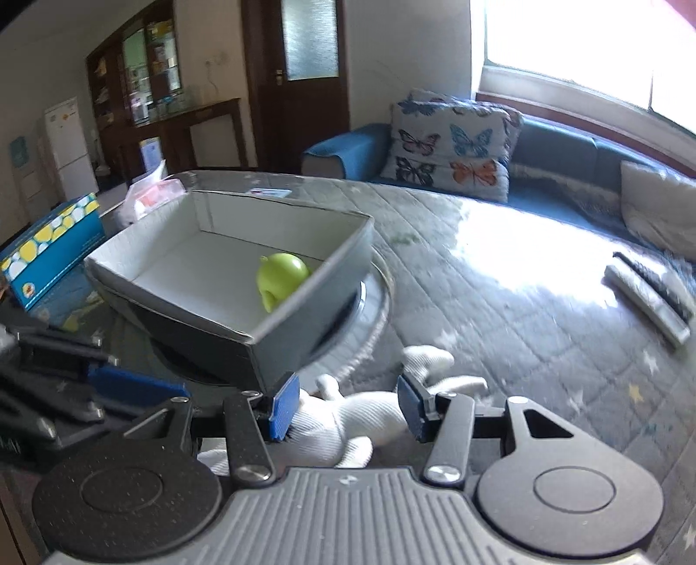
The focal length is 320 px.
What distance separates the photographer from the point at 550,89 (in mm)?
1544

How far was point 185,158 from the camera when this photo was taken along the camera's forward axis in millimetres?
2617

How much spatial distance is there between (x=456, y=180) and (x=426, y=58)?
84.1 cm

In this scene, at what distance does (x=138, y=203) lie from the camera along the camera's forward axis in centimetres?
44.3

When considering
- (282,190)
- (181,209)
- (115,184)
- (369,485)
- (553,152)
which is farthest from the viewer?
(115,184)

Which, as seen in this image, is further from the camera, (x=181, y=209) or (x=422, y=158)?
(x=422, y=158)

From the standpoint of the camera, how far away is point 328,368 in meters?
0.256

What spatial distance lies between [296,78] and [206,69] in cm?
78.6

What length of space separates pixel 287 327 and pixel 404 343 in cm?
10.7

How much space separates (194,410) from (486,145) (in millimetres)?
1572

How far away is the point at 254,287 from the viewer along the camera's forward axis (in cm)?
33.7

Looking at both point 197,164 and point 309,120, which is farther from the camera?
point 197,164

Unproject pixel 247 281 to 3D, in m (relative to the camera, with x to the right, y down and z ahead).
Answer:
(-0.110, -0.022, 0.347)

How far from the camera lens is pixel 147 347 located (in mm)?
278

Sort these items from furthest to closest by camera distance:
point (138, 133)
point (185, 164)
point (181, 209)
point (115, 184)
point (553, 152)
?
point (115, 184) > point (185, 164) > point (138, 133) > point (553, 152) > point (181, 209)

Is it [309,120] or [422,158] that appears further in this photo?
[309,120]

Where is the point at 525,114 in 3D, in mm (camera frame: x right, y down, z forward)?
(1057, -1106, 1466)

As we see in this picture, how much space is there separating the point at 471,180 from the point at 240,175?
41.94 inches

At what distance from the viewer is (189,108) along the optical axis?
80.08 inches

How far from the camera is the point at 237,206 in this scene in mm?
381

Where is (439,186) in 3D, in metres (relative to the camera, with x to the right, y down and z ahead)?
(0.420, -0.523, 1.368)

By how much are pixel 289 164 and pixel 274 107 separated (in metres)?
0.514

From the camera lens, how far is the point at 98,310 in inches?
12.68
